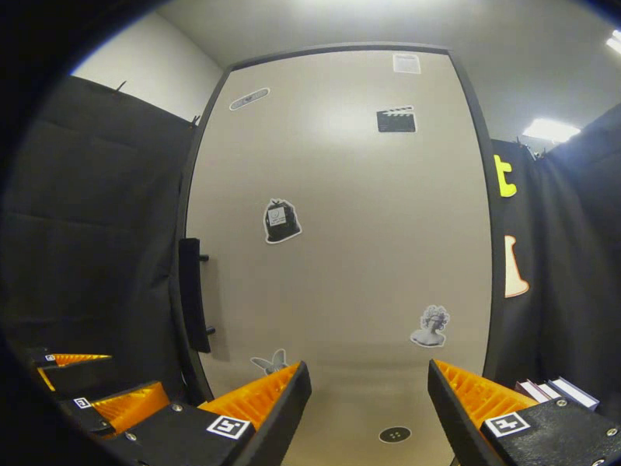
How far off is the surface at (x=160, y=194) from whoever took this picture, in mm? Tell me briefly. Around 949 mm.
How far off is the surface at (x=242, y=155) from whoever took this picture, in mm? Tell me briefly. Around 308 mm.
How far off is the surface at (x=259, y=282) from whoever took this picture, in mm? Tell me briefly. Around 278 mm.
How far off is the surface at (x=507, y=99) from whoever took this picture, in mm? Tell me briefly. Around 1043 mm.
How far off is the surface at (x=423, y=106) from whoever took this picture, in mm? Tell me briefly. Around 251 mm.
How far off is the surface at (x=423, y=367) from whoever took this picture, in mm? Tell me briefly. Around 216 mm.
